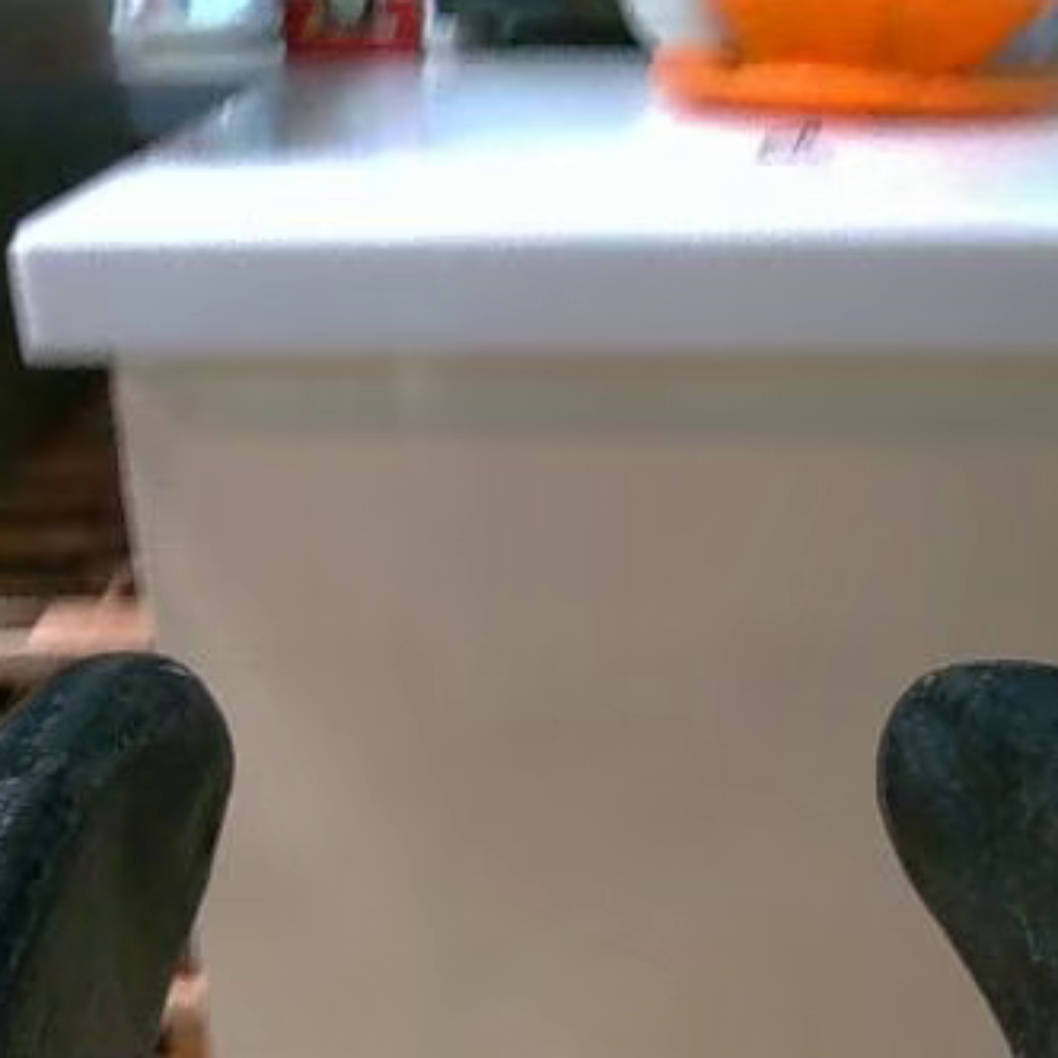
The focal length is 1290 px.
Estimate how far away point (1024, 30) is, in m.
0.53
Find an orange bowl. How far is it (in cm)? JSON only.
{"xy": [928, 17], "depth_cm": 51.5}
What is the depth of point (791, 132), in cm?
51.5
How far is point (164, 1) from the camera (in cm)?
95.2
